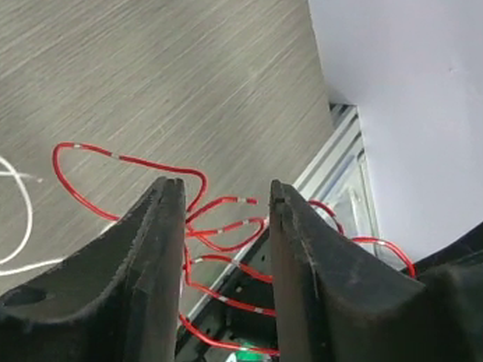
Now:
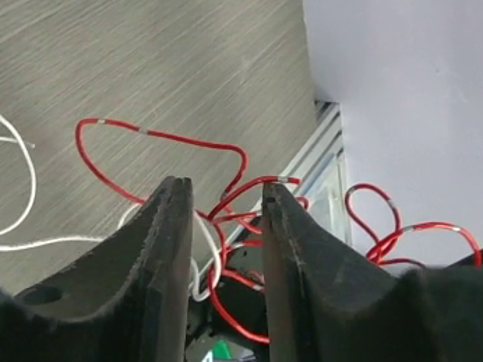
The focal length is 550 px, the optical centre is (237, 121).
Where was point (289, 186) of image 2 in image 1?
[306, 188]
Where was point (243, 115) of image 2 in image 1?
[253, 124]
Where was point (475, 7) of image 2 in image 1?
[482, 5]
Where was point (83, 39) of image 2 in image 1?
[85, 66]
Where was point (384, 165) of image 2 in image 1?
[406, 165]
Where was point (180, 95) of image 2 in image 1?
[186, 111]
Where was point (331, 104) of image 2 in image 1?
[348, 106]
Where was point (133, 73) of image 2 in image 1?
[137, 93]
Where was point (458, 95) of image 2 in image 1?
[473, 93]
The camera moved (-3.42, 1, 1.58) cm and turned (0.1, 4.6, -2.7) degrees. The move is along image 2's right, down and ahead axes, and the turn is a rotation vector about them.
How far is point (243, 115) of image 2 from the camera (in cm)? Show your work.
In image 1: (253, 124)
Lens distortion: small
With the camera's turn undone = (253, 124) rotated by (-0.1, -4.6, 2.7) degrees = (209, 125)
Parallax in x = 209 − 243 = -34 px
Pixels from centre = 209 − 237 = -28 px
Depth = (focal length × move right − pixels from centre × move ahead) ÷ parallax = (550 × (-3.42) − (-28) × 1.58) ÷ (-34) = (-1881 − (-44.24)) ÷ (-34) = -1836.76 ÷ (-34) = 54.0 cm
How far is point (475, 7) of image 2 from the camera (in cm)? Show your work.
In image 1: (482, 5)
Lens distortion: small
With the camera's turn undone = (482, 5) rotated by (-0.1, -4.6, 2.7) degrees = (436, 20)
Parallax in x = 436 − 475 = -39 px
Pixels from centre = 436 − 237 = 199 px
Depth = (focal length × move right − pixels from centre × move ahead) ÷ parallax = (550 × (-3.42) − 199 × 1.58) ÷ (-39) = (-1881 − 314.42) ÷ (-39) = -2195.42 ÷ (-39) = 56.3 cm
